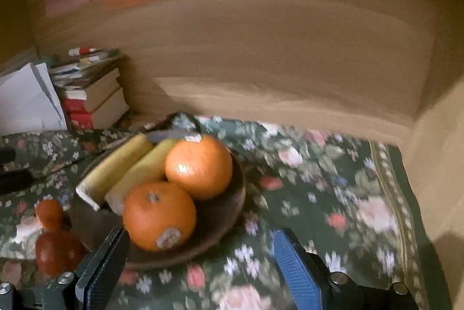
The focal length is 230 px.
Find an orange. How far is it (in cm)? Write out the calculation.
Position in the image: (160, 213)
Endpoints: (123, 219), (196, 213)
Apparent size = √((196 − 123)² + (219 − 213)²) = 73 px
Physical size ≈ 6.1 cm
Distance = focal length × physical size ÷ apparent size = 230 × 6.1 ÷ 73 = 19.2 cm
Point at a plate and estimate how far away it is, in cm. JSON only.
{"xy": [218, 214], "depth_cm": 21.8}
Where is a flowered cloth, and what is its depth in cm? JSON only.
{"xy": [333, 189], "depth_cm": 24.4}
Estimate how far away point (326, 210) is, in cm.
21.6
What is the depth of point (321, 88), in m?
0.29
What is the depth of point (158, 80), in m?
0.38
